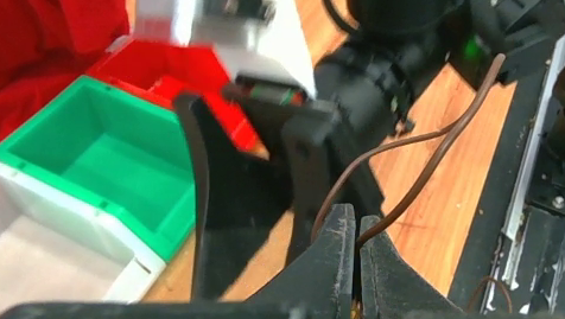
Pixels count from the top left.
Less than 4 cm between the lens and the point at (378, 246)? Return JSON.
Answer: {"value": false}
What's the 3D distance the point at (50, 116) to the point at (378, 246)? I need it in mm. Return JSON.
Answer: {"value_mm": 490}
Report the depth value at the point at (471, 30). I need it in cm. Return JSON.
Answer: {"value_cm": 27.1}
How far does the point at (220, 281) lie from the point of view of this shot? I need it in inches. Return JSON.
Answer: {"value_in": 11.6}
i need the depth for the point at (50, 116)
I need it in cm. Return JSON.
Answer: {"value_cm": 53.2}
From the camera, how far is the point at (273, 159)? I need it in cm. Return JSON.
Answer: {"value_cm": 28.6}
